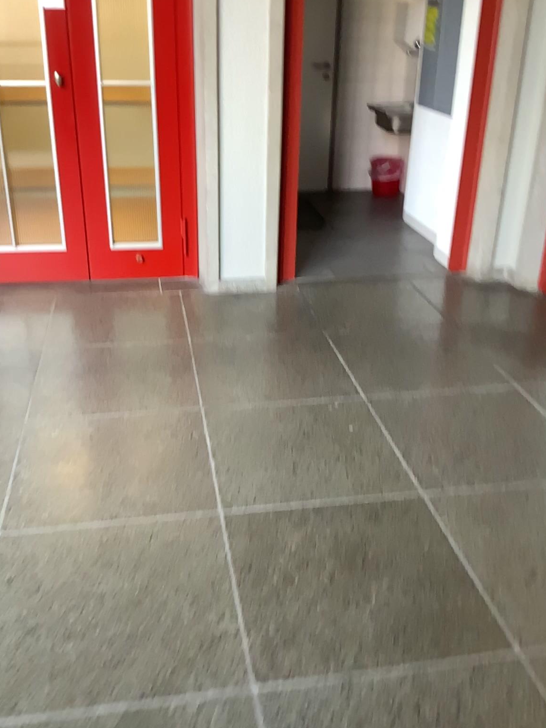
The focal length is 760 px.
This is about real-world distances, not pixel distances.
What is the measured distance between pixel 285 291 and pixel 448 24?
6.14 ft

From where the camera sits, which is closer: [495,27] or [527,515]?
[527,515]

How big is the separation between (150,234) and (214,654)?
10.9 ft

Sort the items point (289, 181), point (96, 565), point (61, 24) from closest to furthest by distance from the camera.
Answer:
point (96, 565) < point (61, 24) < point (289, 181)

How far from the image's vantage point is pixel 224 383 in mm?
3237

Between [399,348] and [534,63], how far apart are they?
1720 mm

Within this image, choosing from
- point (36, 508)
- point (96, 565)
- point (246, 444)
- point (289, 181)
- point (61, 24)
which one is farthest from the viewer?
point (289, 181)

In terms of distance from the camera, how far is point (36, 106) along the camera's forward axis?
396cm

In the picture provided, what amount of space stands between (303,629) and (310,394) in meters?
1.32

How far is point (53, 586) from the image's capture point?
2.11m

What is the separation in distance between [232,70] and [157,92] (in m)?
0.44

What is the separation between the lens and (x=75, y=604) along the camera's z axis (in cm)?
205

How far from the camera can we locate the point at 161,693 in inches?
70.5

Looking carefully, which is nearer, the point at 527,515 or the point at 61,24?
the point at 527,515

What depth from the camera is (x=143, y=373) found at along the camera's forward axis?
330cm

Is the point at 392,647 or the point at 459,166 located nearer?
the point at 392,647

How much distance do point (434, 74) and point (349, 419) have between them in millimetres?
2765

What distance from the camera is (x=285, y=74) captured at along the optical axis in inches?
156

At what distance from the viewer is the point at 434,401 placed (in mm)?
3143

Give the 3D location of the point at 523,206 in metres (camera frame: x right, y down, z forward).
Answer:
(1.40, -0.88, 4.25)

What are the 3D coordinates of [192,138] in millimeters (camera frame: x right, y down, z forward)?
(-437, -1230, 4133)

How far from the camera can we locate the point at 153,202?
175 inches

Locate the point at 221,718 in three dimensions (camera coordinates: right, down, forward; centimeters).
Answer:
(-12, 81, 174)
